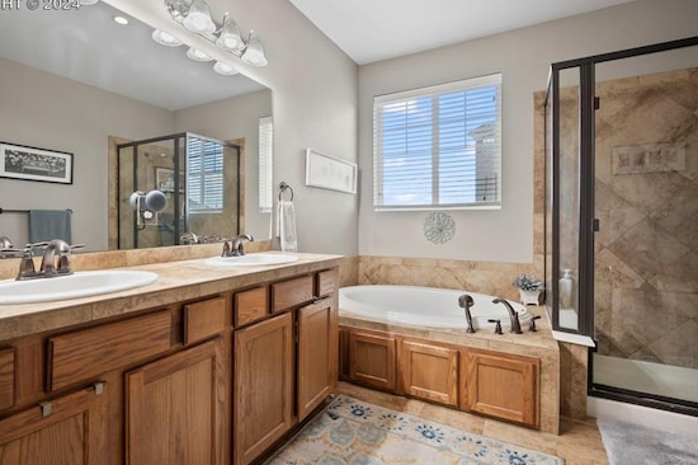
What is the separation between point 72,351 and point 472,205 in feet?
9.68

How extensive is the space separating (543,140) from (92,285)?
311 cm

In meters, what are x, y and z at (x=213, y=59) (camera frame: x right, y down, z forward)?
(-0.76, -0.96, 1.96)

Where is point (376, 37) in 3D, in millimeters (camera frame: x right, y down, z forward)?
(224, -1662, 3094)

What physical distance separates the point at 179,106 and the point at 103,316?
50.3 inches

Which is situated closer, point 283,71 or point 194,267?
point 194,267

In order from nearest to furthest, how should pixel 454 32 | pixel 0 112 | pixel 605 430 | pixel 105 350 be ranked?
pixel 105 350, pixel 0 112, pixel 605 430, pixel 454 32

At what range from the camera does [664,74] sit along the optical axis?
2.59 meters

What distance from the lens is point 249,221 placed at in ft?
7.39

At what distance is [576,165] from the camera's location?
7.49 ft

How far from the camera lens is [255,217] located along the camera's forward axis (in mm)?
2299

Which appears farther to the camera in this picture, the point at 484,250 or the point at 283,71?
the point at 484,250

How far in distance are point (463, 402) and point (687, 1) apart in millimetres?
3052

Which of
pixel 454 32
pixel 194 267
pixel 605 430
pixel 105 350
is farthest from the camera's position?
pixel 454 32

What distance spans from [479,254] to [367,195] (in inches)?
46.7

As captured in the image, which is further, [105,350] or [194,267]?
[194,267]

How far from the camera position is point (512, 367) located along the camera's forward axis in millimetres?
2037

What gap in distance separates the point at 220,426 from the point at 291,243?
1.32m

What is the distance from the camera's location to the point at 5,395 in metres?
0.73

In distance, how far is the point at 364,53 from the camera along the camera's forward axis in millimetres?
3398

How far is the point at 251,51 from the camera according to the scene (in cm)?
212

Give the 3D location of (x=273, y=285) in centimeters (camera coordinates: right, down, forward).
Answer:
(-34, 24, 158)

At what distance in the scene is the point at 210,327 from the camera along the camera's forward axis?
125 centimetres
